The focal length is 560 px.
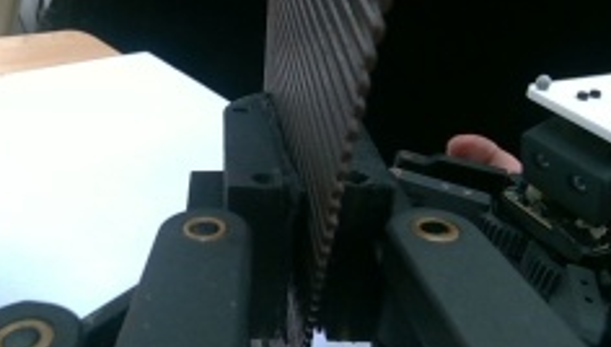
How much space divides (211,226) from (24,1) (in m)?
1.96

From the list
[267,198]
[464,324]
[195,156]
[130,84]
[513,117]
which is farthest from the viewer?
[513,117]

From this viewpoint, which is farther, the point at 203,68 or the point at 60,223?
the point at 203,68

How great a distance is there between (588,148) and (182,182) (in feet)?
0.93

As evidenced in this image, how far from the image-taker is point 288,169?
94 mm

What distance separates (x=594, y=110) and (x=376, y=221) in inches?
7.22

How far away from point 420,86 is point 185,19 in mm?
598

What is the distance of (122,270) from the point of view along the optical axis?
1.079 feet

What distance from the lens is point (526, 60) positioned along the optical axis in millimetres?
1096

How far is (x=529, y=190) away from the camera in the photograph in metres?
0.27

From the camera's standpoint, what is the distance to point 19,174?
0.36 metres

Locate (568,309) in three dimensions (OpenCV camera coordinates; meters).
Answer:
(0.098, 0.051, 0.232)

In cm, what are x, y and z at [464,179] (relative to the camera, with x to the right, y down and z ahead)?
(7.8, 0.3, 29.5)

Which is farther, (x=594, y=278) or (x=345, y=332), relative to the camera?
(x=594, y=278)

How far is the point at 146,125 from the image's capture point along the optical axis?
1.568ft

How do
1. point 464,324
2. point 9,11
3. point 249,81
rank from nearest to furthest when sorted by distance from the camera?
point 464,324 < point 249,81 < point 9,11

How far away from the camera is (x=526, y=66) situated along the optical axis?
3.602 feet

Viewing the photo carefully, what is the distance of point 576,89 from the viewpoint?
24.7 centimetres

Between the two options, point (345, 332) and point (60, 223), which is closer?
point (345, 332)

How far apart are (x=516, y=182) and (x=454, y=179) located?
0.03 meters

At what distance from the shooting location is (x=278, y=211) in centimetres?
8.7

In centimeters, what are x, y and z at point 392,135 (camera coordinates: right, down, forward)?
(18.1, -8.3, 124.0)

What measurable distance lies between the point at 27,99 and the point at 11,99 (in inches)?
0.50
